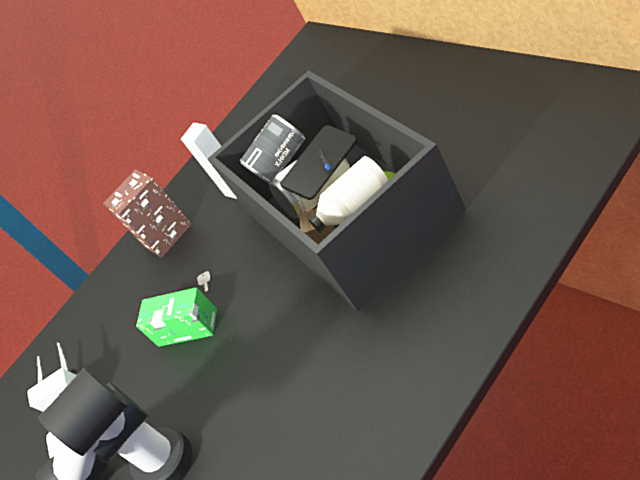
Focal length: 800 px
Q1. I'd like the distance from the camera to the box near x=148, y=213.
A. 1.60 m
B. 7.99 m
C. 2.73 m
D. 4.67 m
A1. A

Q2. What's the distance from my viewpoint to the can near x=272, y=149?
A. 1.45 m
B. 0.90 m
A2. A

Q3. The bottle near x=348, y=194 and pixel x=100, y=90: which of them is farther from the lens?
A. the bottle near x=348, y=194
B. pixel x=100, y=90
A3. B

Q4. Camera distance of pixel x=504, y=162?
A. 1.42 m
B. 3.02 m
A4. A

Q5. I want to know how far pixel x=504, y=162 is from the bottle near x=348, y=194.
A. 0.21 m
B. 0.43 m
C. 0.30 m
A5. C

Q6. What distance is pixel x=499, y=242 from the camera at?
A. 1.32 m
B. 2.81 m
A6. A

